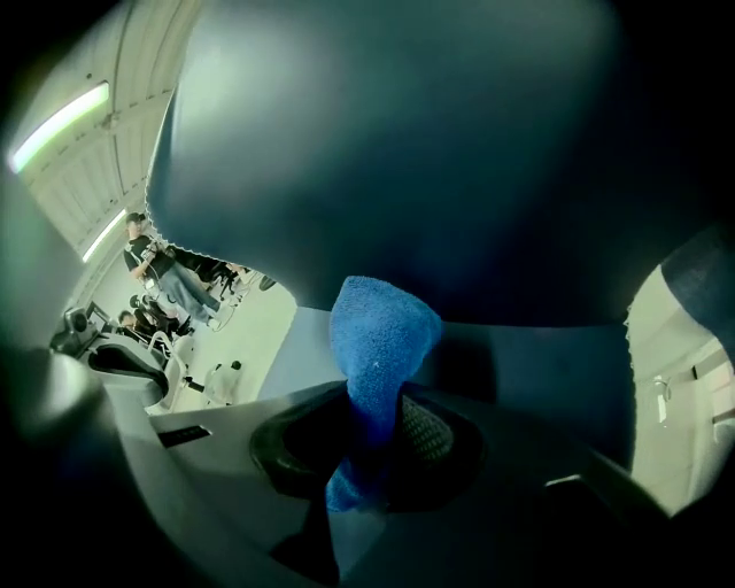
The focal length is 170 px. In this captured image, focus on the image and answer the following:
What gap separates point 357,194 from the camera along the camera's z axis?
88 mm

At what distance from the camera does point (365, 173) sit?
0.08 m

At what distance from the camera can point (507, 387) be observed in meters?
0.09

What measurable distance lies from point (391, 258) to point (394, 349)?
2.25 inches

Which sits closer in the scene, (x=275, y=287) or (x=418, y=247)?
(x=418, y=247)

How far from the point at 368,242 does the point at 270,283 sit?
67.71 inches

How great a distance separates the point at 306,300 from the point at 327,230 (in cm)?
9.9

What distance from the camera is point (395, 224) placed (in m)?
0.09

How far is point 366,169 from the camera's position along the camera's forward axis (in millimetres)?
76

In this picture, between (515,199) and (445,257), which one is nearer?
(515,199)

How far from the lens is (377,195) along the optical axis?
3.35 inches

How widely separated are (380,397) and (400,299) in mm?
58

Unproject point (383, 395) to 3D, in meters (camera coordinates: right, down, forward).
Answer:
(0.006, 0.053, 0.084)

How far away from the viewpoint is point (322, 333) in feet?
0.60

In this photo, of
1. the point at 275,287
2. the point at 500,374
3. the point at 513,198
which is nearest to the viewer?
the point at 513,198

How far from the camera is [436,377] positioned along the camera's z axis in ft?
0.37

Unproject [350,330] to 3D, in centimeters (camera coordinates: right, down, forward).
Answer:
(-1.2, 2.0, 10.0)
